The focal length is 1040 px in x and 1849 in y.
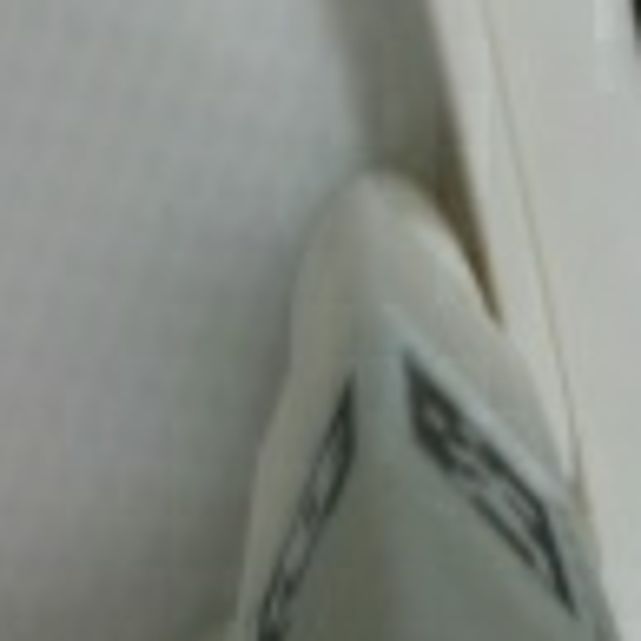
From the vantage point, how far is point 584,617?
0.101 m

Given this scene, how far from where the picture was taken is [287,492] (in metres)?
0.128

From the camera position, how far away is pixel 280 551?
0.117 metres

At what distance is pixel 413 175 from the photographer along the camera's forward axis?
188 millimetres

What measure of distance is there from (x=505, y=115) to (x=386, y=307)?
1.88 inches

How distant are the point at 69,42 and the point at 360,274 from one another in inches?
2.81

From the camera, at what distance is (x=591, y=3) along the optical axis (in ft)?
0.525

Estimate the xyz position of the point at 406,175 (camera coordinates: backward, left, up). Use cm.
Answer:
(-18.8, -1.5, 1.5)

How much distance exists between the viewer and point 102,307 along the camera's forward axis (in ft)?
0.624

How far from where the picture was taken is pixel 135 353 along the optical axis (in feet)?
0.628

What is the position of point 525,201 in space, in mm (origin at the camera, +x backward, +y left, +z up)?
(-165, -33, 11)

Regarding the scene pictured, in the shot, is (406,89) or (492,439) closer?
(492,439)

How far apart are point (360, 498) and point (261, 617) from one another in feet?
0.094

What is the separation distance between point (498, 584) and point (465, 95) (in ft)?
0.268

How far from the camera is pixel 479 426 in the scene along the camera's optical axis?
0.119m

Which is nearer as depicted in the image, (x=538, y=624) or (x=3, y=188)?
(x=538, y=624)

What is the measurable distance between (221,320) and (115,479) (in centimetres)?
2.6

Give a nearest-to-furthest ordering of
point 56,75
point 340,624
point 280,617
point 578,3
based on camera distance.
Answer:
point 340,624 → point 280,617 → point 578,3 → point 56,75

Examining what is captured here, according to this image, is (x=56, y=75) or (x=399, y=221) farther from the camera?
(x=56, y=75)

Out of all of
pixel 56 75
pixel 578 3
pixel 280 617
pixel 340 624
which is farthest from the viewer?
pixel 56 75

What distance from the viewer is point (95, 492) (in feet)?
0.638

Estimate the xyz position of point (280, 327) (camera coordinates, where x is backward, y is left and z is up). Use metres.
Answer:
(-0.191, 0.007, -0.001)
